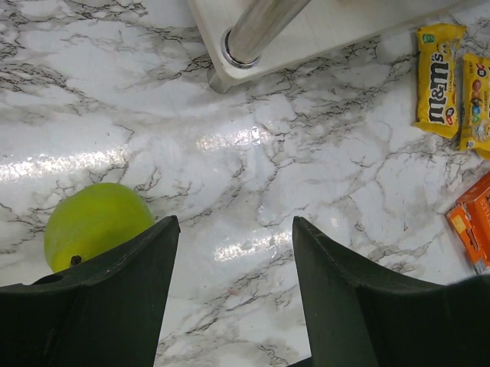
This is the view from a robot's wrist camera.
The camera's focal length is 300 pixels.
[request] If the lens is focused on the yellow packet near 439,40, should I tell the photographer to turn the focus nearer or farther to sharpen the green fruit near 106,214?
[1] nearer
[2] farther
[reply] 1
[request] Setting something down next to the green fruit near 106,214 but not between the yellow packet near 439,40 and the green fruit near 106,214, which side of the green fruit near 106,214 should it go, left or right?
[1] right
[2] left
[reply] 2
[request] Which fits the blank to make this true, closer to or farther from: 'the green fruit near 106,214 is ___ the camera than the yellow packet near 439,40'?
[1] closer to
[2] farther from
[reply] 1
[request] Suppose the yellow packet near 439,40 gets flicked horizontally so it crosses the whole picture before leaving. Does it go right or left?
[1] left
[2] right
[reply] 1
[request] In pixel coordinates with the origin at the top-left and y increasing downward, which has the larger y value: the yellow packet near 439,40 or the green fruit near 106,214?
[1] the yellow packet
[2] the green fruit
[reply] 2
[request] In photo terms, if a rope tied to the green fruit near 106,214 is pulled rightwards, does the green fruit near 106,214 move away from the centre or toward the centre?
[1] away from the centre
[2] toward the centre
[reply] 2
